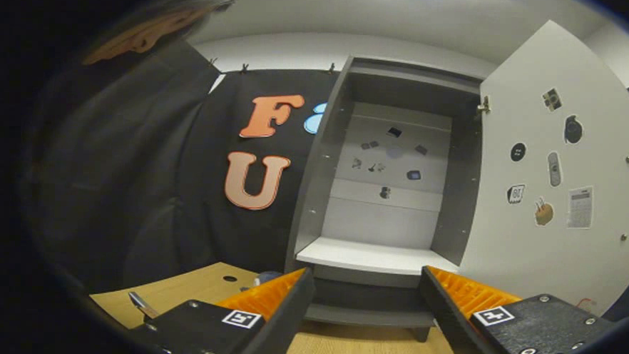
camera to the cabinet near (391, 199) distance pls
No need to be exact.
73 centimeters
camera to point (364, 275) distance pls
No need to be exact.
71 centimeters
camera to point (237, 160) distance pls
No need to be exact.
106 centimeters
camera to point (401, 282) distance pls
No need to be exact.
68 centimeters
camera to point (219, 322) distance pls
No need to be exact.
7 centimeters
camera to point (344, 205) distance pls
No need to be exact.
75 centimeters
Give me the direct distance from point (386, 117) to the cabinet near (391, 199). No need to be exact.
34 centimeters
